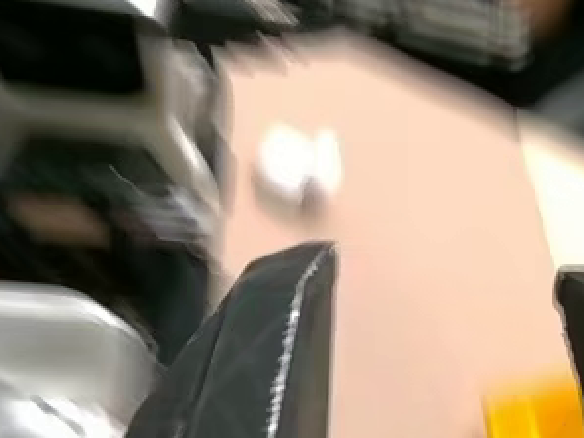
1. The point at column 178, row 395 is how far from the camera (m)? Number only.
0.066
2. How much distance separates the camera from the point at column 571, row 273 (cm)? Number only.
9.3
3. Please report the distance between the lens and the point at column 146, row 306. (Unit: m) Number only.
0.203
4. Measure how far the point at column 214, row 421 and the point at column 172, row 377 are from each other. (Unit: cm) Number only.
0.8
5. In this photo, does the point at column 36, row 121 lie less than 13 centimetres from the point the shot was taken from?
no
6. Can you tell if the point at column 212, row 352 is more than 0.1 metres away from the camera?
no
